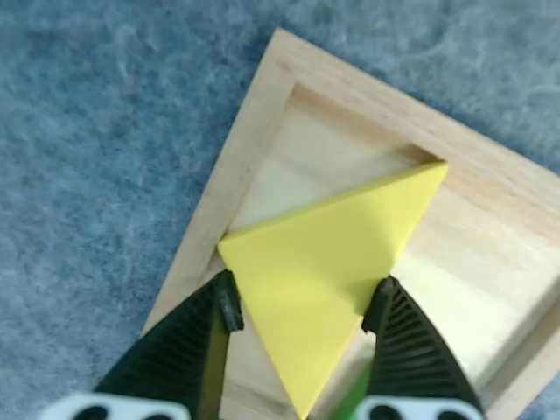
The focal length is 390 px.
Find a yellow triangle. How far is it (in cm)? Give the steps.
Location: (328, 262)
Endpoints: (256, 225), (373, 291)
Apparent size = √((373 - 256)² + (291 - 225)²) = 134 px
Physical size ≈ 3.8 cm
Depth = focal length × physical size / apparent size = 390 × 3.8 / 134 = 11.1 cm
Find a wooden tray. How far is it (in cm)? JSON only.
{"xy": [254, 122], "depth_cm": 10.3}
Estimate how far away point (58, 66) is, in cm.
10.7
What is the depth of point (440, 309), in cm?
12.6
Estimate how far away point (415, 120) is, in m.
0.101
